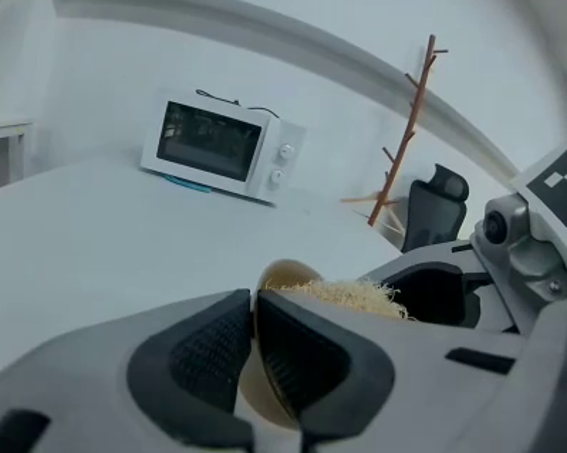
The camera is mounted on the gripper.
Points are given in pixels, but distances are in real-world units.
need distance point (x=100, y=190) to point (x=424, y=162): 158.4 centimeters
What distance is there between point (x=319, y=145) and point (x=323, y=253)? 73.5 centimeters
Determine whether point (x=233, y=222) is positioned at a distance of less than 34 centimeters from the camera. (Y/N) N
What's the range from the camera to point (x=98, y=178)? 38.1 centimeters
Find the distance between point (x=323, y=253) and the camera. 49.5 centimeters
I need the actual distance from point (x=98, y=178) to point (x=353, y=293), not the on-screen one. 55.3 centimeters
